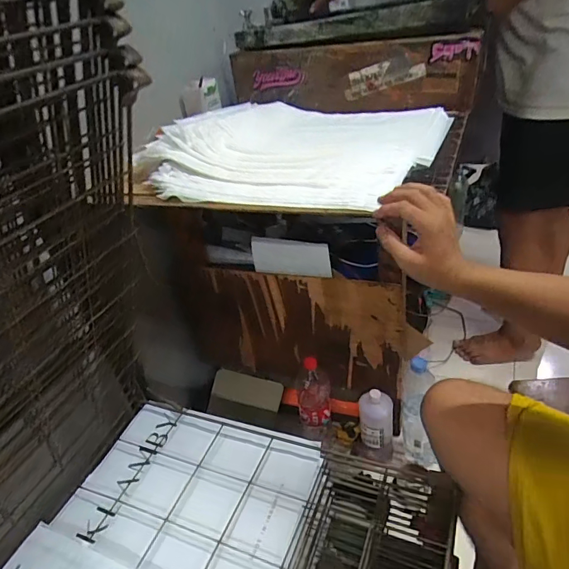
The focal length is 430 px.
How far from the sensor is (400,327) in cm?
93.8

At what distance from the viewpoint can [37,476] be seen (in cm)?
67.7

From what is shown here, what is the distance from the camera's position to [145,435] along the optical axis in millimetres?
844

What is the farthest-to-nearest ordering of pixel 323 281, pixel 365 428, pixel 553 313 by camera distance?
pixel 365 428
pixel 323 281
pixel 553 313

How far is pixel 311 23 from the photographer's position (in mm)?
968

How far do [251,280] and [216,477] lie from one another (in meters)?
0.440

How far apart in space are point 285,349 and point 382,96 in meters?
0.666

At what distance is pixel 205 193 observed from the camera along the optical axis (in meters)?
0.733

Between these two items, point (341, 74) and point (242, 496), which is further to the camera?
point (341, 74)

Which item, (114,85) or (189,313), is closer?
(114,85)

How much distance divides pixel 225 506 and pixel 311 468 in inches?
6.13

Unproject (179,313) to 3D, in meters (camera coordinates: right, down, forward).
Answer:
(-0.277, 0.077, 1.123)

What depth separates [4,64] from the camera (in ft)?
1.643

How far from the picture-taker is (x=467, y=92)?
1006 mm

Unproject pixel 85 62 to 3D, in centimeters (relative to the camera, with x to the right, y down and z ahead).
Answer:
(-21.9, -24.3, 46.8)

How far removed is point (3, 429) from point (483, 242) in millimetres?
1735

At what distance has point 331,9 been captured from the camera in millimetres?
1382

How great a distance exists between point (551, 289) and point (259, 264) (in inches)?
25.99

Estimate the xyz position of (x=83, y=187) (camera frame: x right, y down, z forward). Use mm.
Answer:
(-270, -130, 575)

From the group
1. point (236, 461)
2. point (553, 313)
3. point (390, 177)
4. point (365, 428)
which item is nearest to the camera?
point (553, 313)

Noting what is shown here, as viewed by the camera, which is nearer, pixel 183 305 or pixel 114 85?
pixel 114 85

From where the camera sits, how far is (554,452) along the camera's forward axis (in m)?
0.477

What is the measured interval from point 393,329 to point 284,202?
16.84 inches
